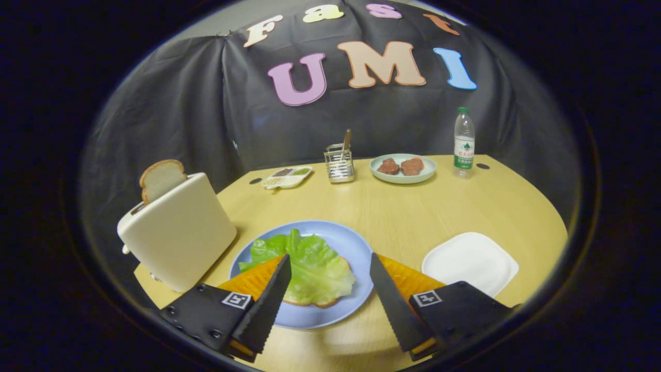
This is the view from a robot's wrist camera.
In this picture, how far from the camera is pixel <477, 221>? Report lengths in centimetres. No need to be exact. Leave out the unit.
24

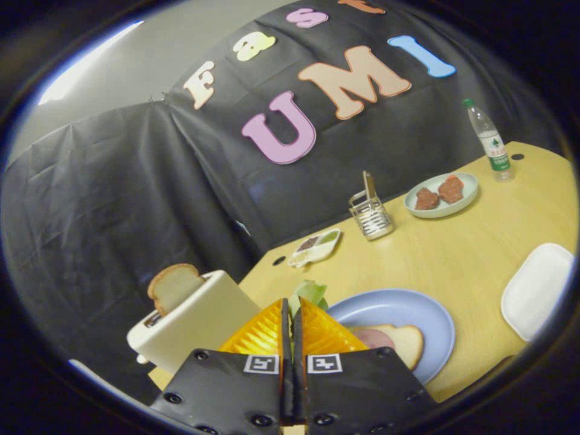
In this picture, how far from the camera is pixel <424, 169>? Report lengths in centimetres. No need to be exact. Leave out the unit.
60

